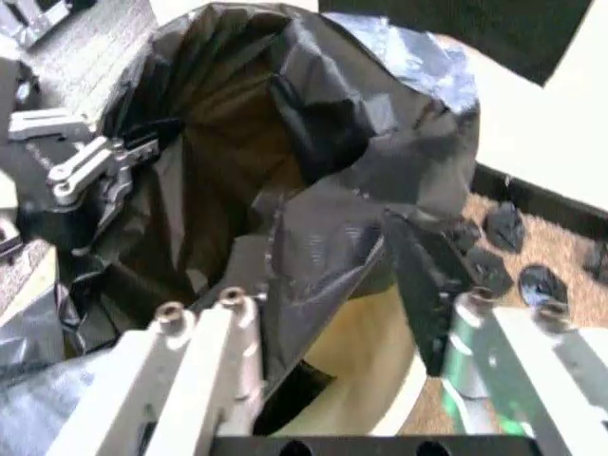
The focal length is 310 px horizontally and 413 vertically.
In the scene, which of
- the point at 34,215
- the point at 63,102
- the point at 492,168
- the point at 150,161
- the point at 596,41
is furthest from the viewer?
the point at 63,102

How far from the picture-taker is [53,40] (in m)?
0.958

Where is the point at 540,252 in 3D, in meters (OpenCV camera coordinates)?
(0.401, 0.031, 0.505)

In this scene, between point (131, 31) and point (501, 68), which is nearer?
point (501, 68)

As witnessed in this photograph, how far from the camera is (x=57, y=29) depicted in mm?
962

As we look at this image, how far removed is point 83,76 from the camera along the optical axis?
875mm

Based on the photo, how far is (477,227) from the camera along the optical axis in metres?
0.535

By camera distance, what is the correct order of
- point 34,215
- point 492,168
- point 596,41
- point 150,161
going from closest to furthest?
point 34,215 < point 150,161 < point 596,41 < point 492,168

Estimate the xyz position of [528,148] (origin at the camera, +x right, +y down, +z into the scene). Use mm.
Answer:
(353, -90, 467)

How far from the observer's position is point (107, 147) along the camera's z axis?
0.201 m

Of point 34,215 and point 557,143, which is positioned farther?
point 557,143

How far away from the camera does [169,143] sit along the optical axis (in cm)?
23.8

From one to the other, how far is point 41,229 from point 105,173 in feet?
0.140

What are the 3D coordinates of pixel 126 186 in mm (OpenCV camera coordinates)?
(-119, -21, 212)

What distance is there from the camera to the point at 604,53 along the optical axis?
0.349 metres

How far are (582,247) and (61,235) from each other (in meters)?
0.684

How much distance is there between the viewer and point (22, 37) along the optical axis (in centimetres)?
88.9

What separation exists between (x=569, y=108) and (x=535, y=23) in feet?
0.435

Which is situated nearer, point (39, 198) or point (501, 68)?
point (39, 198)

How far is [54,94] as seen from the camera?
2.807ft

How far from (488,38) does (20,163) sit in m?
0.459

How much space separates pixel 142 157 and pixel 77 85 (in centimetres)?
85.6

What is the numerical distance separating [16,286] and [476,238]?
2.866 feet
